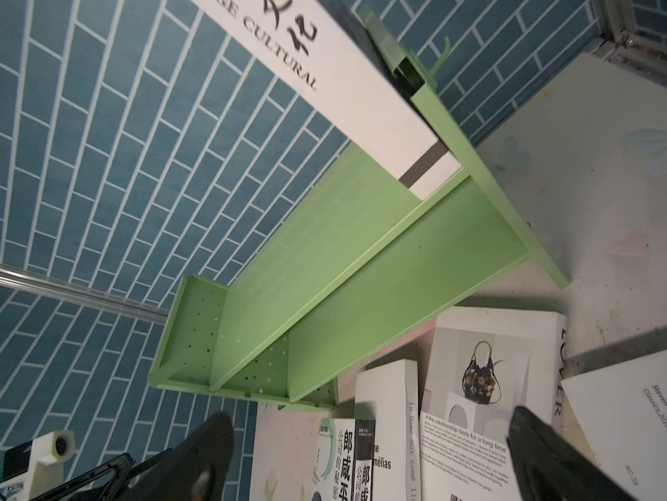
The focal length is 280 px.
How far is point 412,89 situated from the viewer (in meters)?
0.185

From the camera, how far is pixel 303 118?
0.564m

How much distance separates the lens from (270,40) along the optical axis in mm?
160

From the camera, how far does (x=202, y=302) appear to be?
1.852ft

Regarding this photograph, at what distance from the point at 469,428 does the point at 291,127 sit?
0.561 m

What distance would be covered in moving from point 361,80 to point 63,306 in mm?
995

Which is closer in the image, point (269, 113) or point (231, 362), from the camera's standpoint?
point (231, 362)

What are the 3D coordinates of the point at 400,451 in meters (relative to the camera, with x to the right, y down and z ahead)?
(0.096, 0.267, 0.381)

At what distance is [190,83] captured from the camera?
518 millimetres

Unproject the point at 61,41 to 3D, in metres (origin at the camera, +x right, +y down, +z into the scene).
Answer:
(-0.392, -0.284, 0.477)

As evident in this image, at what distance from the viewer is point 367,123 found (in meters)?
0.191

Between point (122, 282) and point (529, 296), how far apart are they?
979mm

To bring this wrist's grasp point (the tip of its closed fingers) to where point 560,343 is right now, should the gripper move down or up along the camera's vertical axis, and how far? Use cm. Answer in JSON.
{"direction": "down", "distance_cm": 5.0}

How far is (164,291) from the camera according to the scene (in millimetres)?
886

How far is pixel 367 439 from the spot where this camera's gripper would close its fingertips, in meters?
0.421

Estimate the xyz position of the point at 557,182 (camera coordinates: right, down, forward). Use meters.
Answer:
(0.359, -0.103, 0.417)

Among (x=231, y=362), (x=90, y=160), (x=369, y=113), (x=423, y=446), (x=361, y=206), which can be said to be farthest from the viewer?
(x=90, y=160)

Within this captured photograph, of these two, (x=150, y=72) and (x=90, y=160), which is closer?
(x=150, y=72)

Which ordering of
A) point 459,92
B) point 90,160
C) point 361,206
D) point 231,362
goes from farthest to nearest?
point 90,160 → point 459,92 → point 231,362 → point 361,206

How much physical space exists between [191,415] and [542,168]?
3.365ft

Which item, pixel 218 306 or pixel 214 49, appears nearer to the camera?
pixel 214 49

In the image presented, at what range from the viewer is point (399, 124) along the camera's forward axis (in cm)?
19.2

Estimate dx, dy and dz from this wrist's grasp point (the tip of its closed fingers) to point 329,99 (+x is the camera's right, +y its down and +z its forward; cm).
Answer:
(-1.1, -14.2, 8.9)

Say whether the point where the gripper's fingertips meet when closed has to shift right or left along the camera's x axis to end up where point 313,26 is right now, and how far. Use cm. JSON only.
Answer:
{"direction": "left", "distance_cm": 2.0}

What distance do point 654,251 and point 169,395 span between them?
1070mm

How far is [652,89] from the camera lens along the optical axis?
0.362 m

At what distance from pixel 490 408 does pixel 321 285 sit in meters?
0.261
